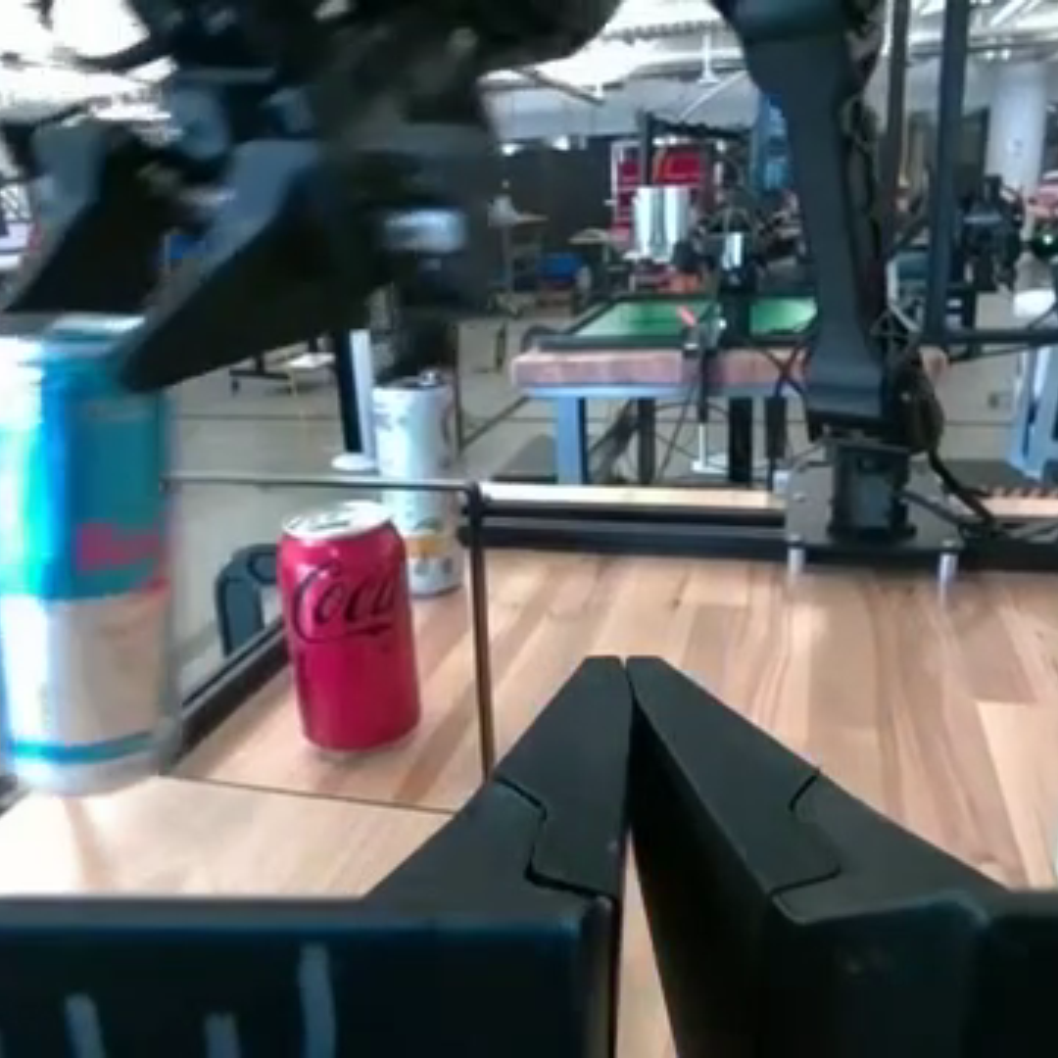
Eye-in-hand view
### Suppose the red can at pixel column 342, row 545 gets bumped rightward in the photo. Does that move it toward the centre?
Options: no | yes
yes

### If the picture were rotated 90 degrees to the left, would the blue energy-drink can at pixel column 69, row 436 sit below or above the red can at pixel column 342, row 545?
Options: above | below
below

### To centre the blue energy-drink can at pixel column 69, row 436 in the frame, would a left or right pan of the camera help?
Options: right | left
left

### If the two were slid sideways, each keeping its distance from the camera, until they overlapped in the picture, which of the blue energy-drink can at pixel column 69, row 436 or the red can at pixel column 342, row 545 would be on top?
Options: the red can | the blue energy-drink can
the blue energy-drink can

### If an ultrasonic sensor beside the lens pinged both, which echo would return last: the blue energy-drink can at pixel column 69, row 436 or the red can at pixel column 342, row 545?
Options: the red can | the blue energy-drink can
the red can

